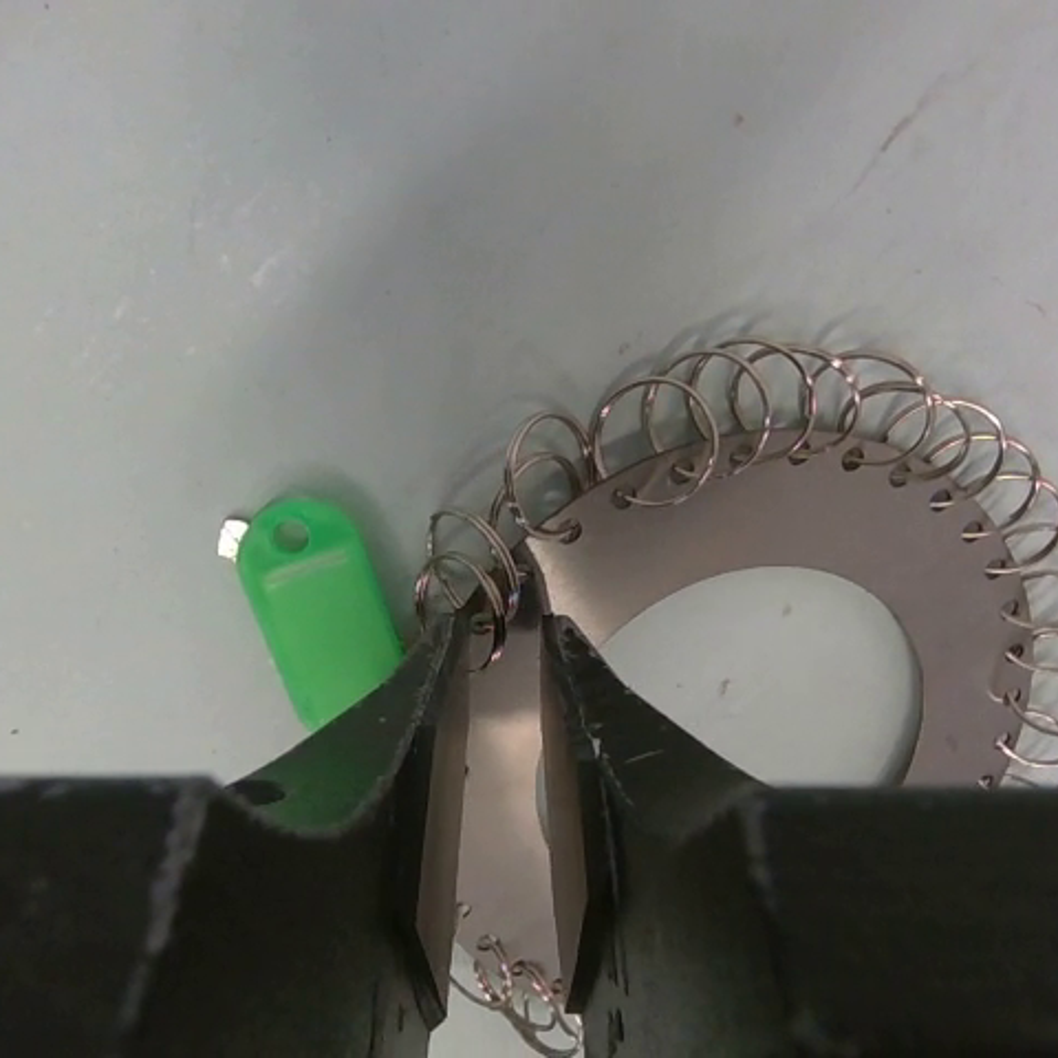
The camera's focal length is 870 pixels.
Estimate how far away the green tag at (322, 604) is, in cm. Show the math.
Physical span: about 2.2 cm
Edges: (260, 630), (377, 583)
Apparent span = sqrt((377 - 260)^2 + (630 - 583)^2) = 126 px
Depth = focal length * physical span / apparent span = 870 * 2.2 / 126 = 15.2 cm
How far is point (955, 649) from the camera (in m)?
0.186
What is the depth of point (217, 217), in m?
0.132
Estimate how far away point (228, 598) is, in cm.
15.6
